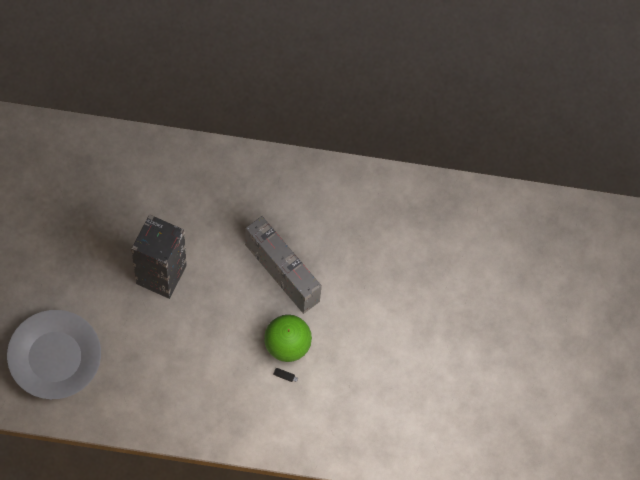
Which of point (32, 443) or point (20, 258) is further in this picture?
point (32, 443)

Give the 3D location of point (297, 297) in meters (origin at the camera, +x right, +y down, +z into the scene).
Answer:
(-0.039, 0.100, 3.561)

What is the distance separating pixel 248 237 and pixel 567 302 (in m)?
0.579

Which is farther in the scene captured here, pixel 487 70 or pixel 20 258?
pixel 487 70

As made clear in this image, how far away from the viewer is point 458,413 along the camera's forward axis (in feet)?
11.644

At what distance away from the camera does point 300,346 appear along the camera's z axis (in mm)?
3513

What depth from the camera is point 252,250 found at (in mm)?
3622

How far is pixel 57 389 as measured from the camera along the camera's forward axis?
3524 millimetres

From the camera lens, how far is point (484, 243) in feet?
12.014

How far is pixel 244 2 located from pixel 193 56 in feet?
0.566

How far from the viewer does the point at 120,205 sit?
3.661m

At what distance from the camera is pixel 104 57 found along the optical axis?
4439 millimetres

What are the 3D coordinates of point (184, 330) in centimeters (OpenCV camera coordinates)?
(-23.8, 15.9, 358.3)

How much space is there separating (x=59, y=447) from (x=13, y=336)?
2.086 feet

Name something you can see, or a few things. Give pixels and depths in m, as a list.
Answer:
- box (159,256): 3.434 m

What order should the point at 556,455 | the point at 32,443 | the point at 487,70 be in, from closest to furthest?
the point at 556,455, the point at 32,443, the point at 487,70

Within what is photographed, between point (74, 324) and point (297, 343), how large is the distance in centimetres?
39.5

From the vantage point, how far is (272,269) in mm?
3586
